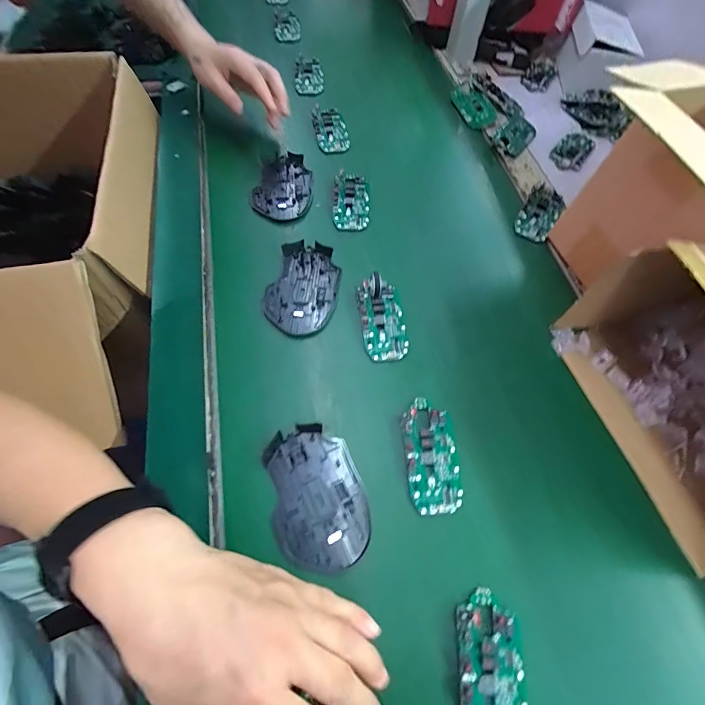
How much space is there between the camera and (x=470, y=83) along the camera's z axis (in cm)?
56.8

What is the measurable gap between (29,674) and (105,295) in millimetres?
295

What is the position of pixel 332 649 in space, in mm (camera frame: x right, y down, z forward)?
(-11, 160, 206)

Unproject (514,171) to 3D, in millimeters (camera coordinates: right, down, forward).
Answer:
(218, -243, 512)

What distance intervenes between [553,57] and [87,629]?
96.3 cm

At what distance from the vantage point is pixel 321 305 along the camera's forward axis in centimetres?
40.8

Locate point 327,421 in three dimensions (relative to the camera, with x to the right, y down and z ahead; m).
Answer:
(-0.023, 0.064, 0.355)

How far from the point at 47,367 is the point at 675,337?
23.74 inches

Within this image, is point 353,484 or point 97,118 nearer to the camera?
point 353,484

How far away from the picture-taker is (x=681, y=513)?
1.071ft

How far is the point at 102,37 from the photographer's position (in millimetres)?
511

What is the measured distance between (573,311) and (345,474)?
0.874 ft

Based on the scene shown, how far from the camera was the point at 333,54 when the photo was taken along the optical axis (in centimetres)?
58.5

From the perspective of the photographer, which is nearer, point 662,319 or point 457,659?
point 457,659

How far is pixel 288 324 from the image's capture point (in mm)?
393

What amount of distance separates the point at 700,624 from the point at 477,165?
55.1cm

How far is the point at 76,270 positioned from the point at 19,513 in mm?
190

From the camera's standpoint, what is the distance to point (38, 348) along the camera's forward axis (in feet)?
1.083

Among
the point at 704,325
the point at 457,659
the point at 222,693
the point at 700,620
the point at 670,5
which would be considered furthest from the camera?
the point at 670,5

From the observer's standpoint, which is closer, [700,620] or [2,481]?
[2,481]

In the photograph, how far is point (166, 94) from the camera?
1.644 ft

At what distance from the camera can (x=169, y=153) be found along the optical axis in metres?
0.473

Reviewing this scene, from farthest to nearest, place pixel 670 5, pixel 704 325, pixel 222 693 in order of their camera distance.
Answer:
pixel 670 5
pixel 704 325
pixel 222 693
